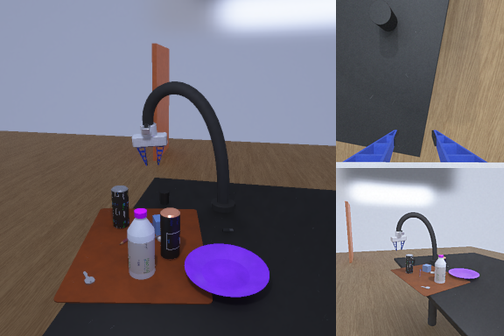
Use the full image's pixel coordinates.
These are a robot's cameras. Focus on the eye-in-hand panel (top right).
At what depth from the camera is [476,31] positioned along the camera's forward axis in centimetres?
86.1

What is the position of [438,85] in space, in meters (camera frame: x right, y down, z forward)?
(0.131, 0.013, 0.934)

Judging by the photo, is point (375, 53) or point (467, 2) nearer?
point (375, 53)

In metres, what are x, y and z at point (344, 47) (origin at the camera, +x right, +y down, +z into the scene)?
(-0.156, -0.074, 0.256)

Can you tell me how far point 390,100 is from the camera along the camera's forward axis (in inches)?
10.70

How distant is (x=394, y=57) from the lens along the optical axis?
0.256 metres

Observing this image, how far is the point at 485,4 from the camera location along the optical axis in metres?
0.832

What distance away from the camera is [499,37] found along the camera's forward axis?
2.831 ft

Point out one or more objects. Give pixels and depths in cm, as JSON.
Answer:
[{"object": "cylinder", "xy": [382, 15], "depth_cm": 19.8}]

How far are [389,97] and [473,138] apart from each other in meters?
0.949

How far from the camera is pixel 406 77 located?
0.262 metres

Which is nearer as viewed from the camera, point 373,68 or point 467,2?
point 373,68

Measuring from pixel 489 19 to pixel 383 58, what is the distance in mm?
870

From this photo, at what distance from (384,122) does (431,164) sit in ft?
0.759

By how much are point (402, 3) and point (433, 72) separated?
0.143m

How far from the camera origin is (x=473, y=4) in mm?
833

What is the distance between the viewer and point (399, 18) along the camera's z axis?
0.796ft
